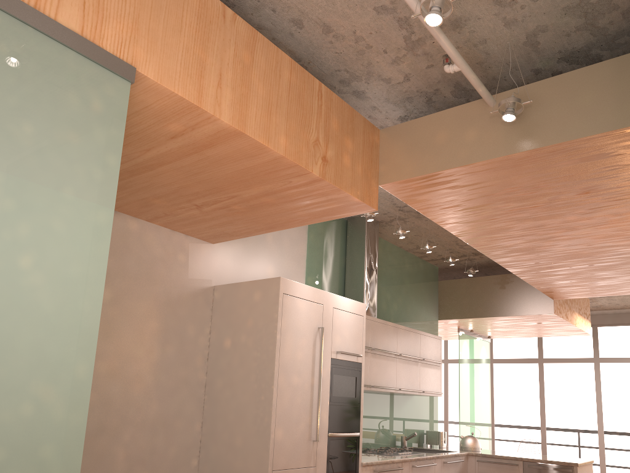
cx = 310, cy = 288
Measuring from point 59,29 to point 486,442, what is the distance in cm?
864

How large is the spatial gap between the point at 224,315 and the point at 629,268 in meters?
3.89

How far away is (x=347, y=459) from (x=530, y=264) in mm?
2574

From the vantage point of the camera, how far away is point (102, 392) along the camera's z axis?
3597 mm

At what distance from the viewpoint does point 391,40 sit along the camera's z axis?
3.07 metres

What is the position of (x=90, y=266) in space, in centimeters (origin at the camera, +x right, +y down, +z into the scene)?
(-77, -8, 191)

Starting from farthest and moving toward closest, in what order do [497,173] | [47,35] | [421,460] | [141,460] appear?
[421,460], [141,460], [497,173], [47,35]

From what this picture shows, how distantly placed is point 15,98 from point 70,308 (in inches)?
27.5

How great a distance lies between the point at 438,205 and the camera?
3.86 metres

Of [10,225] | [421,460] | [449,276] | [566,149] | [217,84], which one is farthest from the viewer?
[449,276]

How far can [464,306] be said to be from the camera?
7.55 metres

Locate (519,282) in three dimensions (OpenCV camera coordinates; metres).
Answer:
(2.74, -0.08, 7.14)

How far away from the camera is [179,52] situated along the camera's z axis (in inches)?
91.2

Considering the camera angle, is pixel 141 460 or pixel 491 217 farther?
pixel 491 217

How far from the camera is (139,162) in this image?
2991 mm

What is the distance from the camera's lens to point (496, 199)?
371 centimetres

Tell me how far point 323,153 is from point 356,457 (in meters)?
2.68

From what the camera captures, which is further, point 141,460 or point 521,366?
point 521,366

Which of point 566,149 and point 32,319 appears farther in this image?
point 566,149

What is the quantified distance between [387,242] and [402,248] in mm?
359

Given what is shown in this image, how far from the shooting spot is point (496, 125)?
3.14m

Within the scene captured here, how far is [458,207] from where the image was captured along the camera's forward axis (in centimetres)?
389

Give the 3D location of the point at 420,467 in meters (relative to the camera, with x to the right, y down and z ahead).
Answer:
(1.08, 1.76, 5.38)
